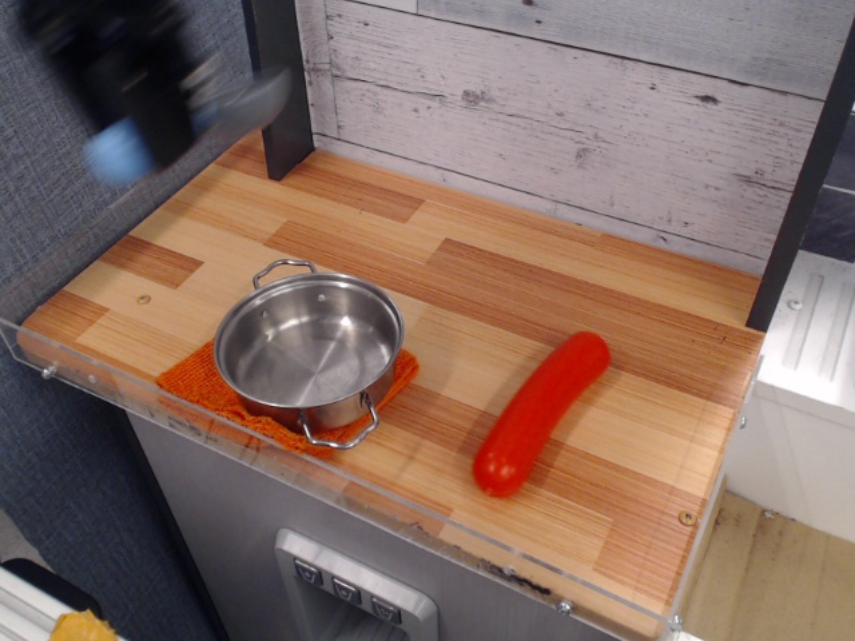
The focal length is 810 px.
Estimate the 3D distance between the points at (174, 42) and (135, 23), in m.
0.013
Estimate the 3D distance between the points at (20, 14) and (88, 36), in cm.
3.9
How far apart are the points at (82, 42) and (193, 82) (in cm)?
5.6
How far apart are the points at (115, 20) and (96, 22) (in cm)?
0.8
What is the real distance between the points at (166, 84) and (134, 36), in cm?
1.8
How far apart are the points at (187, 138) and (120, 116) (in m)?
0.034
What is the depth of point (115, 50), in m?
0.280
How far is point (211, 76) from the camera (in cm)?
27.9
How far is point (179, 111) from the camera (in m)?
0.311
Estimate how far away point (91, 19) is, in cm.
26.8
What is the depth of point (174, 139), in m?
0.314
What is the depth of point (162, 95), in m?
0.291
